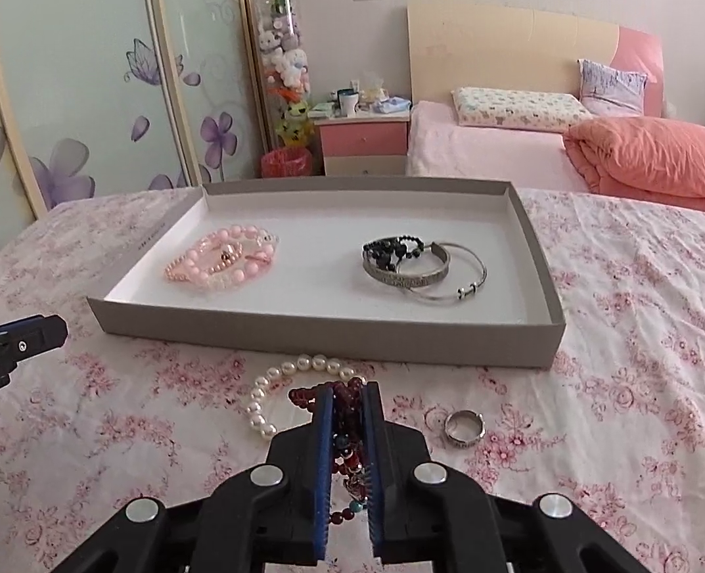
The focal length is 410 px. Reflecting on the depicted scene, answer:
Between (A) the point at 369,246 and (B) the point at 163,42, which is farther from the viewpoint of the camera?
(B) the point at 163,42

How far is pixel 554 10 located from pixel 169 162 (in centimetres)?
204.7

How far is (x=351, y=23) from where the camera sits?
1.854m

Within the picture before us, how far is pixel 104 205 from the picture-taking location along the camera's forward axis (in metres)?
0.516

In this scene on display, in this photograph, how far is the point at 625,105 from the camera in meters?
1.597

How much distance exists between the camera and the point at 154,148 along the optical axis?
4.403 feet

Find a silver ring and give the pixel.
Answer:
[464, 428]

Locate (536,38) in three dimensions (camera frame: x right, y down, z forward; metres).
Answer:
(0.954, -1.287, 1.657)

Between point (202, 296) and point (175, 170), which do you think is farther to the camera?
point (175, 170)

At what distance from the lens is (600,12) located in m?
1.513

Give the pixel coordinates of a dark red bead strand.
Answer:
[349, 433]

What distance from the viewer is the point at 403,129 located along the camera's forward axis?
1.826 m

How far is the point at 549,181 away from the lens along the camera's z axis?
1.153 metres

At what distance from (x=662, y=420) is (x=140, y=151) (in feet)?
5.088

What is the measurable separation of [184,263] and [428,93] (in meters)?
1.988

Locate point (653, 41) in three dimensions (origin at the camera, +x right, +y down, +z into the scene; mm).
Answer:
(1671, -1366, 1464)

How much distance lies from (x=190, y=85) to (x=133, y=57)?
1.183ft

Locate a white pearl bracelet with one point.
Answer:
(276,387)

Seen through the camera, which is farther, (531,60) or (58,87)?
(531,60)

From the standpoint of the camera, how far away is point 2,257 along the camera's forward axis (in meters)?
0.432

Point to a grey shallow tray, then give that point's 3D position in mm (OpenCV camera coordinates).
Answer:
(329, 337), at (-13, 29, 228)
